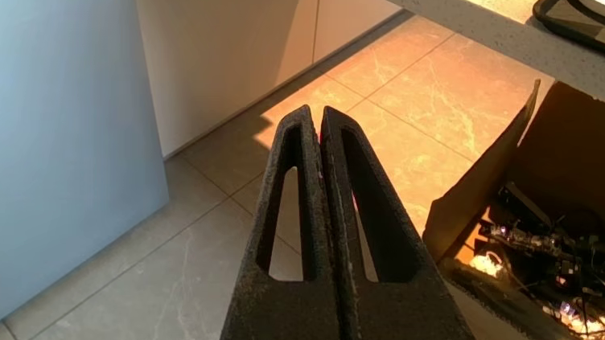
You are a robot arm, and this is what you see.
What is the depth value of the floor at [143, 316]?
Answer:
118.7 centimetres
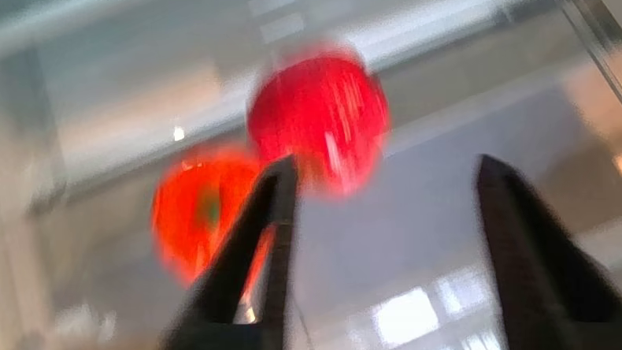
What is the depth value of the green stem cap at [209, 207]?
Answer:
27.5 centimetres
